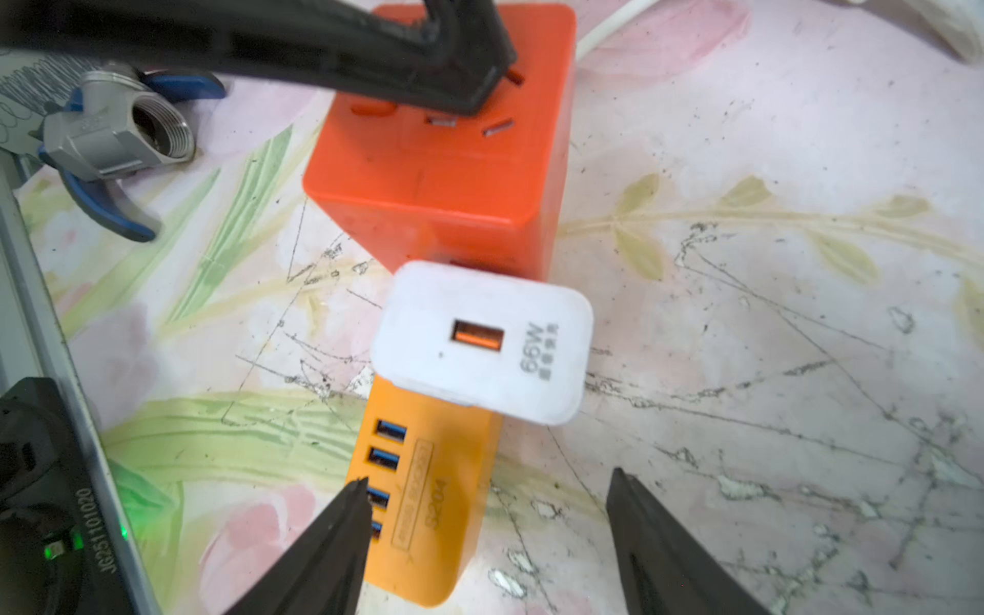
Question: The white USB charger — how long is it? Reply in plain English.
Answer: 51 mm end to end.

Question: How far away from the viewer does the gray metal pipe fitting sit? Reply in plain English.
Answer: Maybe 197 mm.

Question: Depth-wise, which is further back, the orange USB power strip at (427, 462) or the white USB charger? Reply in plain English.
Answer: The orange USB power strip.

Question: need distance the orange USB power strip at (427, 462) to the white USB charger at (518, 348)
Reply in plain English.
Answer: That's roughly 54 mm.

